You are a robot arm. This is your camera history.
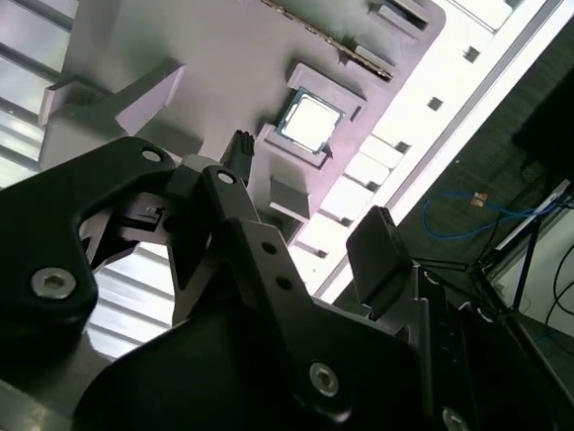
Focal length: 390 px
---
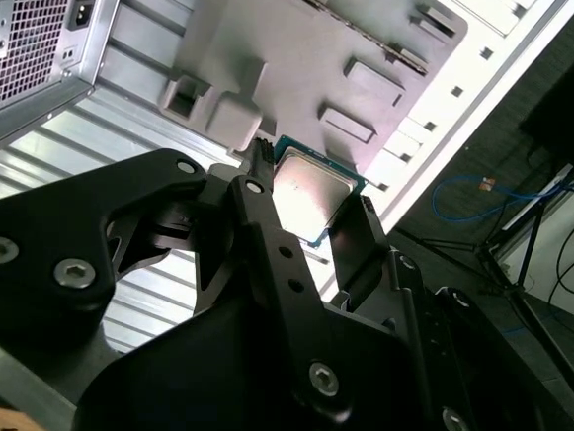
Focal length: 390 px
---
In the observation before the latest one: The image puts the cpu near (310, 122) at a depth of 27.9 centimeters.
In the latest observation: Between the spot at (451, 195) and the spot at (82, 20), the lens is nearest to the spot at (82, 20).
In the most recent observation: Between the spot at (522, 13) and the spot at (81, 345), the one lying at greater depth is the spot at (522, 13).
